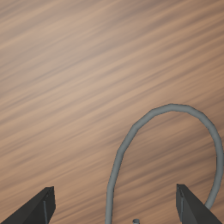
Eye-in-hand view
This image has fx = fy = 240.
How far is the point at (30, 187) to the point at (14, 80)? Use a full sentence. Answer: A string stretched from the point at (30, 187) to the point at (14, 80) would measure 10.2cm.
what's the real distance the point at (49, 120) to the point at (181, 114)
Use a full sentence. Answer: The distance of the point at (49, 120) from the point at (181, 114) is about 11.8cm.
Camera distance of the point at (111, 192)? Use a full sentence. Answer: The camera is separated from the point at (111, 192) by 23.1cm.
Could you estimate how far the point at (181, 114) is from the camera? Use a full sentence. Answer: The camera sees the point at (181, 114) at a depth of 21.4cm.
The point at (14, 80) — depth? Use a full sentence. Answer: Relative to the camera, the point at (14, 80) sits at a depth of 21.7cm.
Roughly how far is the point at (36, 105) from the point at (44, 165) in the actual scene? Use a full sentence. Answer: Taking depth into account, the point at (36, 105) and the point at (44, 165) are 5.7cm apart.
From the camera, how far is the point at (36, 105)? Use a full sentence. Answer: The camera is separated from the point at (36, 105) by 22.1cm.
